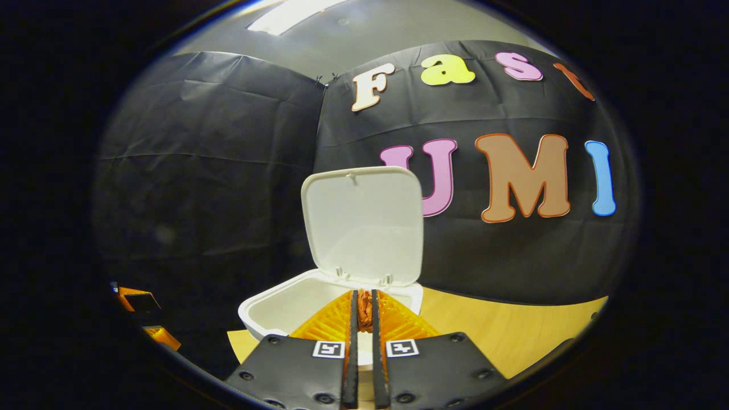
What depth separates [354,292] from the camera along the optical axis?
13.1 centimetres

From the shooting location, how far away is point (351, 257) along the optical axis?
1.069 ft

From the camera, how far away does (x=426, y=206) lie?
2.143 feet

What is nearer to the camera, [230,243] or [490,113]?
[490,113]

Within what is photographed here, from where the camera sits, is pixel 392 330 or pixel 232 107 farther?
pixel 232 107

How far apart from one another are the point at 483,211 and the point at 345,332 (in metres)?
0.618

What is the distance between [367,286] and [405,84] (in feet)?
3.031

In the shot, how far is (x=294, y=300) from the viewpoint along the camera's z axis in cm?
26.9

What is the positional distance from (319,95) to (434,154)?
108.8cm

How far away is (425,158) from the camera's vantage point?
2.071 feet

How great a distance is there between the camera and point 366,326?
101 mm

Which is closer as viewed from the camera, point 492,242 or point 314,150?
point 492,242

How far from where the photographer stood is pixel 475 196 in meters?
0.537

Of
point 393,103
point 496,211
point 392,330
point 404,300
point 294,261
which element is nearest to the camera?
point 392,330

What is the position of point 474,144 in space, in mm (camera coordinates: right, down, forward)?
(400, -306, 504)

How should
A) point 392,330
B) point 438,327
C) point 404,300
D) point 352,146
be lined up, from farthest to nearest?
point 352,146, point 438,327, point 404,300, point 392,330

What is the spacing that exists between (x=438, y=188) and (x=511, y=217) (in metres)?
0.289

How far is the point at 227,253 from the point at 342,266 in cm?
92.2

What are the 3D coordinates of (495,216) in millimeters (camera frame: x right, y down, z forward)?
(444, -26, 489)

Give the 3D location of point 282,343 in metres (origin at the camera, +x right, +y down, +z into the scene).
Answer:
(-0.035, 0.063, 0.064)

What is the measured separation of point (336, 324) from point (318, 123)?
1349 millimetres

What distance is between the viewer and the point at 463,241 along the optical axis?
580mm

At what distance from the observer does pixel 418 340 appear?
0.220 ft
